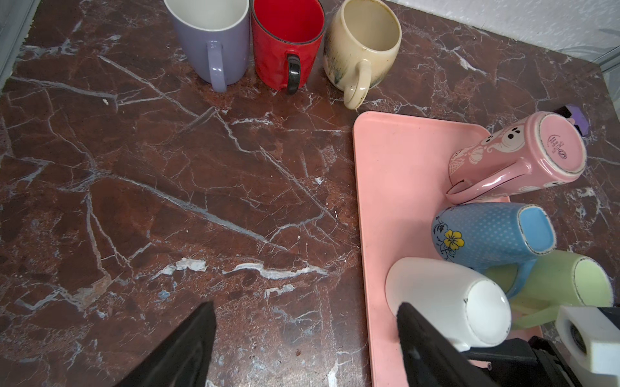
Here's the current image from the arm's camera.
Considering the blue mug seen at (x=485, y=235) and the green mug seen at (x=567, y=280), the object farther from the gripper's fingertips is the green mug.
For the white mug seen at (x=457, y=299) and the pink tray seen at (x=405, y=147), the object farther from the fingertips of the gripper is the pink tray.
